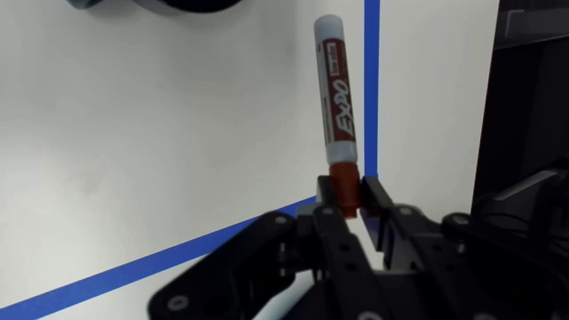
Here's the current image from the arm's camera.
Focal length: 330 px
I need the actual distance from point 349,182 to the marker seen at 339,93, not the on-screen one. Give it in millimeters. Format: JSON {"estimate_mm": 51}
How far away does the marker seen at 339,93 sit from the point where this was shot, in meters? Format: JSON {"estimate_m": 0.180}
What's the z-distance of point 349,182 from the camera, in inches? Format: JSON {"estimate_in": 6.5}
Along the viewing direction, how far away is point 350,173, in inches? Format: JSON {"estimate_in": 6.5}
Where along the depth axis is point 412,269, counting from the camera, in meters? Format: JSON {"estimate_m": 0.103}
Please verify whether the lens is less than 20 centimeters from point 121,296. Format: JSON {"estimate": false}
